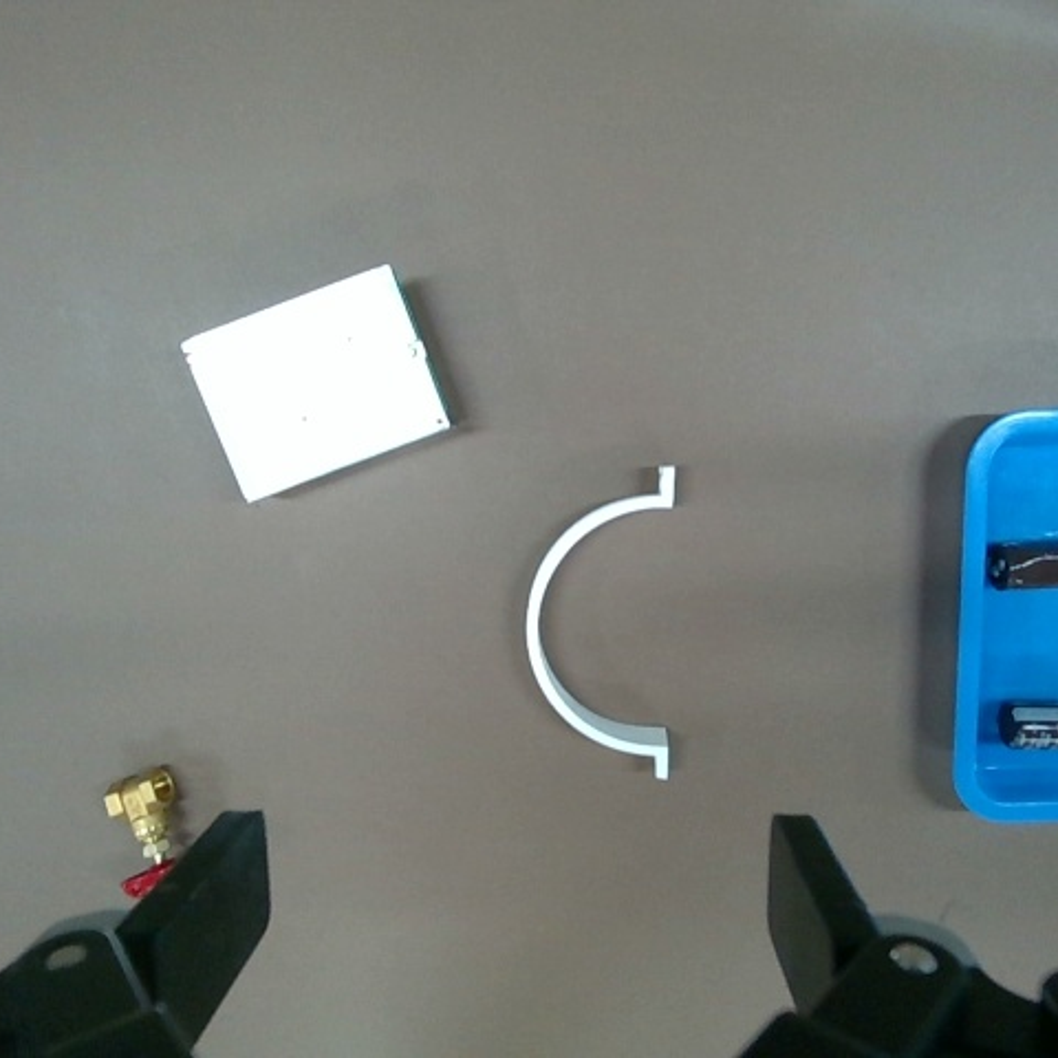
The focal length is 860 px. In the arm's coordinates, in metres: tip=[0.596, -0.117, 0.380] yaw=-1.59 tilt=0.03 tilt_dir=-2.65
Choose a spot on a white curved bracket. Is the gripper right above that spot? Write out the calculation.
White curved bracket: pixel (640, 739)
Going straight down, the gripper lands at: (546, 572)
Error right in the image ≈ 0.058 m
Error up in the image ≈ -0.112 m
Image right, in the arm's axes = (cos(yaw), sin(yaw)) = (cos(-1.59), sin(-1.59)) = (-0.019, -1.000)
Image up, in the arm's axes = (-sin(yaw), cos(yaw)) = (1.000, -0.019)
Move = error right * image right + error up * image up = 0.058 * (-0.019, -1.000) + (-0.112) * (1.000, -0.019) = (-0.113, -0.056) m
New position = tip + move = (0.596, -0.117) + (-0.113, -0.056) = (0.483, -0.173) m
Distance to move = sqrt((-0.113)^2 + (-0.056)^2) = 0.126 m
Lined up (within 0.02 m)? 0.126 >= 0.02, so no
